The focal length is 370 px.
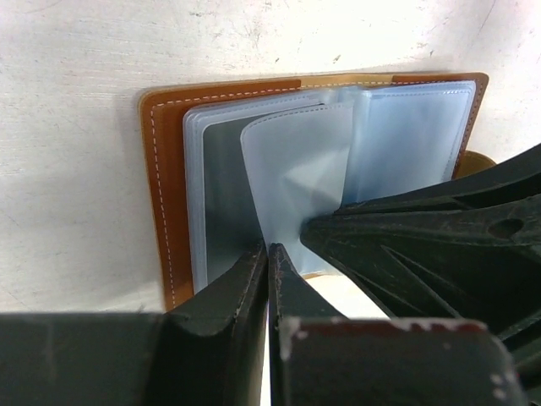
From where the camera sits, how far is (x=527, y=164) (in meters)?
0.127

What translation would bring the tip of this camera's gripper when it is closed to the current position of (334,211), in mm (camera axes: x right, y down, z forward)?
(30, -15, 17)

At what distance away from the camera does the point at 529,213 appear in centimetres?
10.5

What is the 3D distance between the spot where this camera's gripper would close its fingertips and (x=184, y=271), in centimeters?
3.6

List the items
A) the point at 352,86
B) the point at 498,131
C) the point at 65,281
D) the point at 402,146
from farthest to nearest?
the point at 498,131
the point at 402,146
the point at 352,86
the point at 65,281

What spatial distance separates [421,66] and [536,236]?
0.317ft

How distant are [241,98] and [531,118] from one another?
0.221 metres

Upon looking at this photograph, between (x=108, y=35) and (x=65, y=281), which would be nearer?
(x=108, y=35)

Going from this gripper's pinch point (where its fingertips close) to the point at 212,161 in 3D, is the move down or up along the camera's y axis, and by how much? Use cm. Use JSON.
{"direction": "up", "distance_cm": 3.3}

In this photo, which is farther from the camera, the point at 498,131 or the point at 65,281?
the point at 498,131

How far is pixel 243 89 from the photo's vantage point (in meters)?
0.125

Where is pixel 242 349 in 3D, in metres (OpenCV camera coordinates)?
(-0.006, 0.029, 0.072)

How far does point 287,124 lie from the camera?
13.8 cm

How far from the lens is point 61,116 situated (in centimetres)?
10.2

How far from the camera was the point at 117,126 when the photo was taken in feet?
0.363

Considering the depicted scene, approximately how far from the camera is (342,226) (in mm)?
148

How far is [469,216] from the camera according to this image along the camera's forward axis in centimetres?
12.0

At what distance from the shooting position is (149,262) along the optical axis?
0.460 ft

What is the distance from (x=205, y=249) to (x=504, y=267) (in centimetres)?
10.6

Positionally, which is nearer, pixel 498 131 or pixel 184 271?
pixel 184 271

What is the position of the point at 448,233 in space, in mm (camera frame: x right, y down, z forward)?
(59, 10, 119)

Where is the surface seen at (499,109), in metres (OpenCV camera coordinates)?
(0.138, -0.056, 0.215)

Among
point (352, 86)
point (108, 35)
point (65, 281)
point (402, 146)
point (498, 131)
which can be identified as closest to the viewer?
point (108, 35)

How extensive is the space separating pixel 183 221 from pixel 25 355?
0.108 metres

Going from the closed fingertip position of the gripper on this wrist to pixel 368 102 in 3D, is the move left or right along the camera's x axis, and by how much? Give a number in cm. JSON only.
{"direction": "right", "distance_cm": 4.1}

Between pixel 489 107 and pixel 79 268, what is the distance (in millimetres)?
224

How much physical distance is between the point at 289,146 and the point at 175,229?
0.054 m
